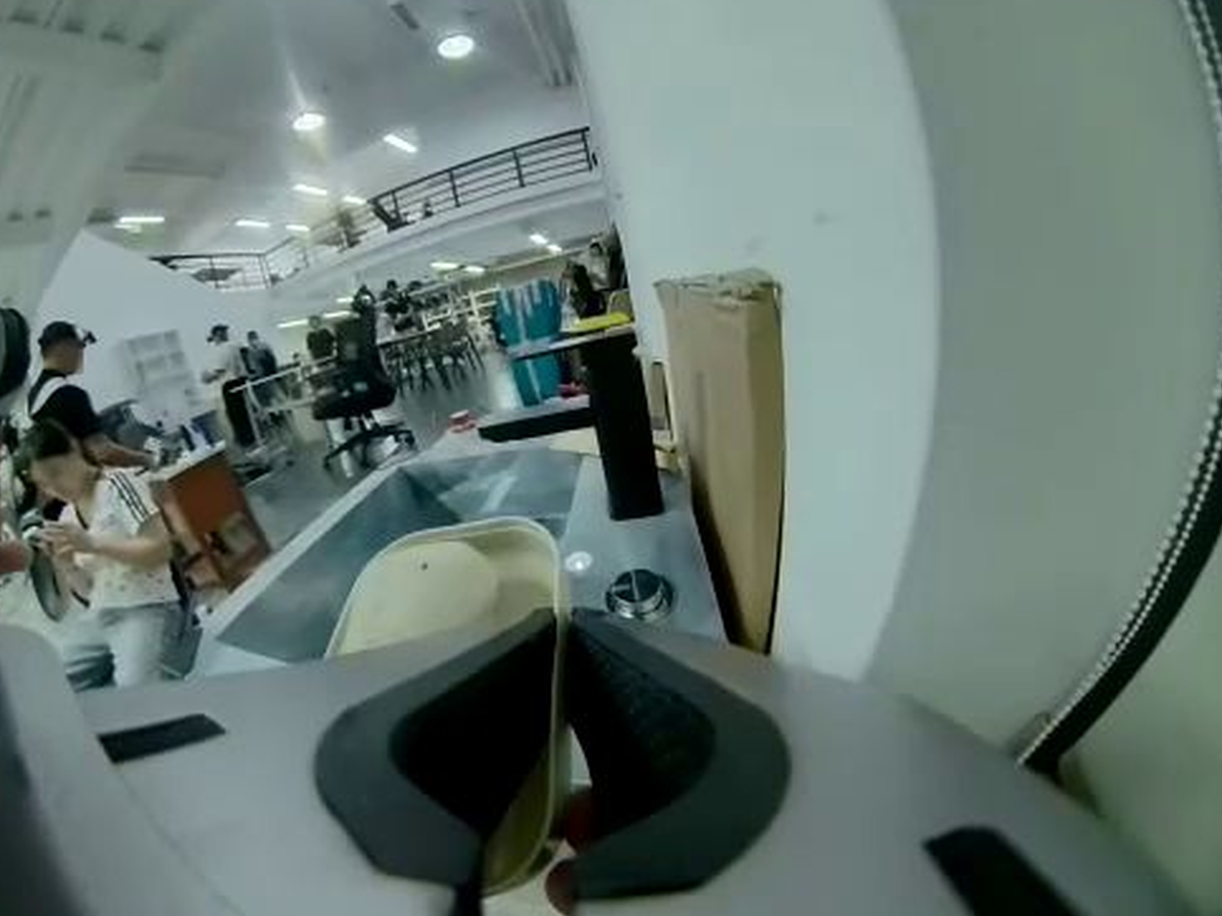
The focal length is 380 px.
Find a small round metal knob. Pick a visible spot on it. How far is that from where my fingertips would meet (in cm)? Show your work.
Where the fingertips would meet: at (547, 592), depth: about 10.7 cm
Small round metal knob: at (636, 590), depth: about 26.1 cm
Ahead = object depth - fingertip depth = 26.1 - 10.7 = 15.4 cm
Right of the fingertips: about 5.5 cm
Down from the fingertips: about 7.6 cm
Distance = sqrt(ahead^2 + right^2 + down^2) = sqrt(15.4^2 + 5.5^2 + 7.6^2) = 18.0 cm
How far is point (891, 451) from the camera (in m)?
0.089
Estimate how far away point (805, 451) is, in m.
0.153
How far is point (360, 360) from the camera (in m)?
2.439
